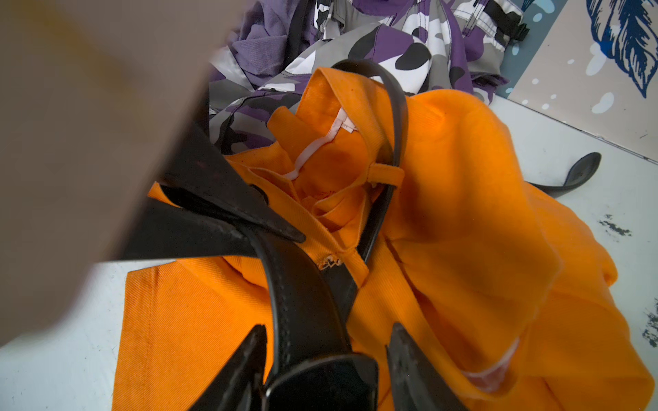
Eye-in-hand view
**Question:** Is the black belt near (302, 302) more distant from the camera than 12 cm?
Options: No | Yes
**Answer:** No

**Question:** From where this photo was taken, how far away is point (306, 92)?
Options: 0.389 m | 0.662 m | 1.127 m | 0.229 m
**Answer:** 0.229 m

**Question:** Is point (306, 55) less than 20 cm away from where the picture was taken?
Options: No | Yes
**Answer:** No

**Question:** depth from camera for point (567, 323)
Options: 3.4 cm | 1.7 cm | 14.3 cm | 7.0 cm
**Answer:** 14.3 cm

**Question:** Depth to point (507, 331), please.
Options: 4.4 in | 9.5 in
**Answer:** 4.4 in

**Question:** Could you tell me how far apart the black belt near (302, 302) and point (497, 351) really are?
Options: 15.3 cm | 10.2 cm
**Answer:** 10.2 cm

